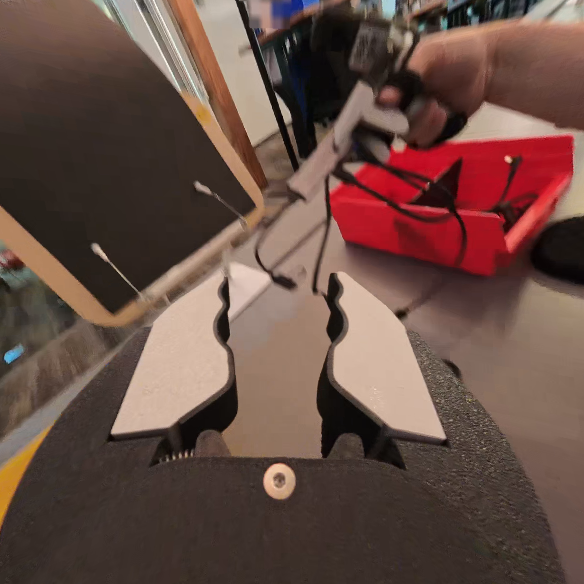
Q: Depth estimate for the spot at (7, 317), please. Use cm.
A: Looks like 320.9 centimetres.
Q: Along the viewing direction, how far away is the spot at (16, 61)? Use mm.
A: Somewhere near 338 millimetres.
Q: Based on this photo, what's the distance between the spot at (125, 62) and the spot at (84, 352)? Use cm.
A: That's roughly 222.6 centimetres.
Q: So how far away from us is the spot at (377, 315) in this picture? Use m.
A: It's roughly 0.099 metres from the lens.
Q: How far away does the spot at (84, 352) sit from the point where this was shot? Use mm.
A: That's 1976 millimetres.
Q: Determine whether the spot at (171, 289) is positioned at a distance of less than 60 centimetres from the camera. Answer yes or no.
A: yes
